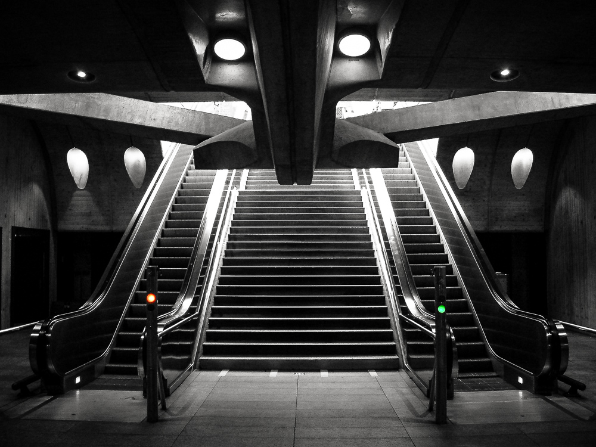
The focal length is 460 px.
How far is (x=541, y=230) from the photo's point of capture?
13.2m

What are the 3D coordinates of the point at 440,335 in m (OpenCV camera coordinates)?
(1.48, 1.16, 4.76)

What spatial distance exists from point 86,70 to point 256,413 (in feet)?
12.6

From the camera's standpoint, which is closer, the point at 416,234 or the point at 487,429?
the point at 487,429

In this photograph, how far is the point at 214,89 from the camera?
4.80m

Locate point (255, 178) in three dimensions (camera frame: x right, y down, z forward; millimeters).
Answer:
(-1125, -1204, 12297)

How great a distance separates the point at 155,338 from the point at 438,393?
9.55 feet

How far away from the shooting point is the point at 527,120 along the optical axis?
21.3ft

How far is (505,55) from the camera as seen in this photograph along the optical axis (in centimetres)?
423

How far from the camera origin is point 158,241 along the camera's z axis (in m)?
9.27

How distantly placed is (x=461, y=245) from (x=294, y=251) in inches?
126

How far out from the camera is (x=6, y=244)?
1088 cm

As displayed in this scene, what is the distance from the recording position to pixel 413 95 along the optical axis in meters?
12.3

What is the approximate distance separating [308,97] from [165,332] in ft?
10.2

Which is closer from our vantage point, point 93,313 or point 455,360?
point 455,360

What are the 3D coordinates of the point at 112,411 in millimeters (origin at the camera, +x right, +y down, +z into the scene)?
(-1959, 1984, 4848)

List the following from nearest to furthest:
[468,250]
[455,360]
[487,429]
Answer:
[487,429] → [455,360] → [468,250]

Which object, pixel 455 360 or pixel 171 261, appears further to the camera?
pixel 171 261

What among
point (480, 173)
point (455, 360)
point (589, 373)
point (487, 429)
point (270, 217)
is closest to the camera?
point (487, 429)

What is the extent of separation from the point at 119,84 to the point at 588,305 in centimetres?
1102

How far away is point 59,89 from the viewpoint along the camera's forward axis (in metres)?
5.07

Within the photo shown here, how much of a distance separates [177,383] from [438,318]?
325 centimetres

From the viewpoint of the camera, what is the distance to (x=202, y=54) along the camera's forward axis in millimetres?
4309
